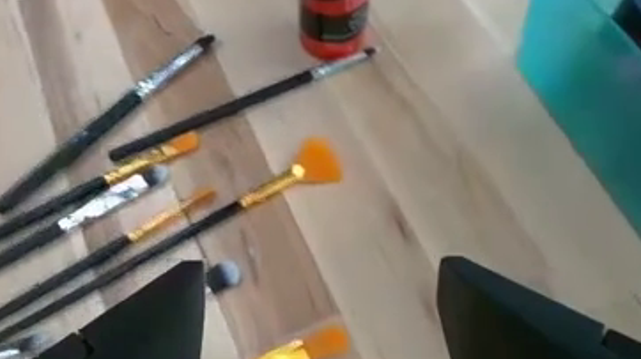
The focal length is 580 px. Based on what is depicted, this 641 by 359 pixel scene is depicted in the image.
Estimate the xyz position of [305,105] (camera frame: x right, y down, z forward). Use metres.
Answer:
(-0.008, -0.036, 0.279)

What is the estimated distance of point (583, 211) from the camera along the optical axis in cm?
25.7

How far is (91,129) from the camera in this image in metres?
0.261

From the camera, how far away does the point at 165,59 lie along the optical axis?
0.949 ft

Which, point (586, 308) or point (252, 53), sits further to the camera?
point (252, 53)

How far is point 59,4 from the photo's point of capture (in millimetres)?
306

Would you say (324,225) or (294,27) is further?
(294,27)

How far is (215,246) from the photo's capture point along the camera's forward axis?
0.242 metres

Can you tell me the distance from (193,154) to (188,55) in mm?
56

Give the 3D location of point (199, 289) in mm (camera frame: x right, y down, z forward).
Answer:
(-20, 18, 94)

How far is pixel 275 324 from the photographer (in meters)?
0.228

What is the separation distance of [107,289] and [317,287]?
87 millimetres

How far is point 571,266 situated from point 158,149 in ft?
0.611

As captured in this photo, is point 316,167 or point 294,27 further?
point 294,27

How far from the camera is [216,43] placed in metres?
0.295

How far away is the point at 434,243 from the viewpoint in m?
0.247

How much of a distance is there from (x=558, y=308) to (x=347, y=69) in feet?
0.718

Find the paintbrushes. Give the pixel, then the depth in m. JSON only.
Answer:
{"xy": [124, 198], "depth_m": 0.248}
